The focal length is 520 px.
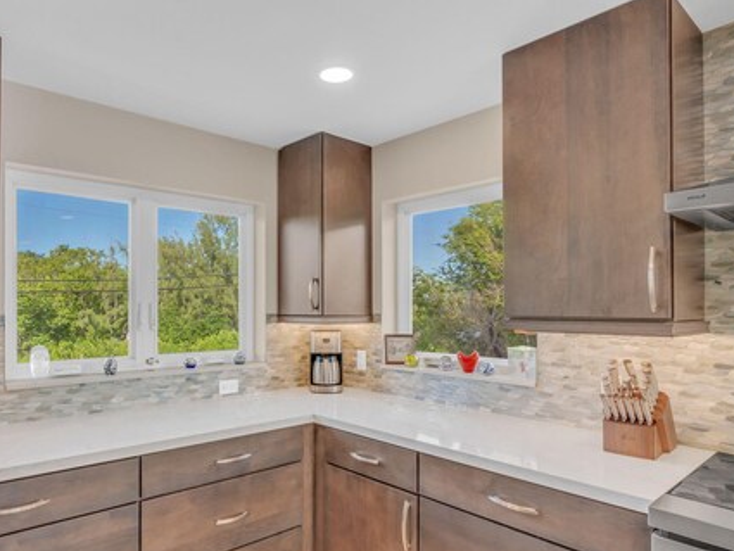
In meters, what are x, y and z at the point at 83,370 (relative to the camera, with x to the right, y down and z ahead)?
(-1.33, 0.45, 2.31)

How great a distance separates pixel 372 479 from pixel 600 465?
859mm

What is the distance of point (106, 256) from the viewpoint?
2454mm

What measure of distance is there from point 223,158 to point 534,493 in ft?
7.27

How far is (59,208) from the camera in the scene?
2313 millimetres

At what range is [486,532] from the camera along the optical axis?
175 centimetres

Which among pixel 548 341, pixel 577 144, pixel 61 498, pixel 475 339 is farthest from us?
pixel 475 339

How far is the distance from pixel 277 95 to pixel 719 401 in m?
2.05

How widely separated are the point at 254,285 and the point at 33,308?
1195 mm

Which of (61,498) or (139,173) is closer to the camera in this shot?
(61,498)

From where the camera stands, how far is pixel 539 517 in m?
1.62

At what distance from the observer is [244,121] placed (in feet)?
8.66

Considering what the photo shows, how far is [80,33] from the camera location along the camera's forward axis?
1737mm

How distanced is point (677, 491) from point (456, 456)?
2.07 ft

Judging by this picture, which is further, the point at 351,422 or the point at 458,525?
the point at 351,422

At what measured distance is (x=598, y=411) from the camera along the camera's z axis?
6.97 feet

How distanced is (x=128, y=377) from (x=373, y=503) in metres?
1.27

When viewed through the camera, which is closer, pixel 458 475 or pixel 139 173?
pixel 458 475

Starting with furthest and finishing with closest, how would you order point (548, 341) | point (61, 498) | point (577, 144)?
point (548, 341), point (577, 144), point (61, 498)

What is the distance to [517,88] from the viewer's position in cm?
204

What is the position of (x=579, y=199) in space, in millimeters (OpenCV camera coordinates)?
(706, -252, 1867)

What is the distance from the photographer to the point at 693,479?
5.17 feet

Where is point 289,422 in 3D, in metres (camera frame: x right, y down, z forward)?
(-0.35, 0.65, 2.25)
